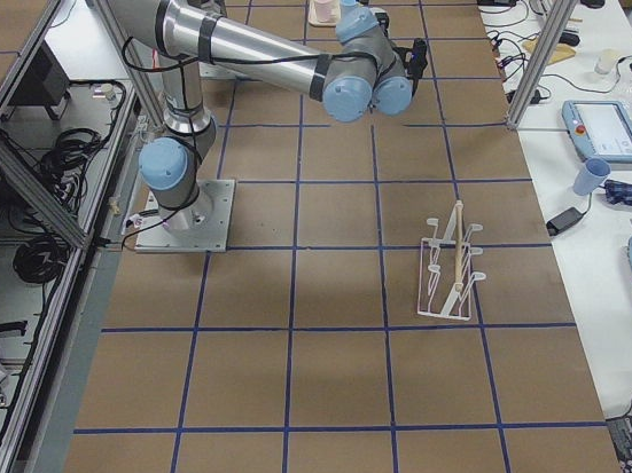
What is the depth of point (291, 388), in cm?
98.6
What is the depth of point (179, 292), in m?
1.117
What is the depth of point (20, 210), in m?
2.018
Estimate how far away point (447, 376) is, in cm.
100.2
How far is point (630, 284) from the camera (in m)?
1.195
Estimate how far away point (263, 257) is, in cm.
116.6
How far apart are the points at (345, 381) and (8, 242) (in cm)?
186.3
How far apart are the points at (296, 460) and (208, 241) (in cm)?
62.2
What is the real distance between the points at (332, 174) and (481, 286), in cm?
55.7
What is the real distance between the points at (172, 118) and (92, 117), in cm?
173.8
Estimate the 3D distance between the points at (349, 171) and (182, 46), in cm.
68.6
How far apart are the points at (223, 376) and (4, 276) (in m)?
1.511
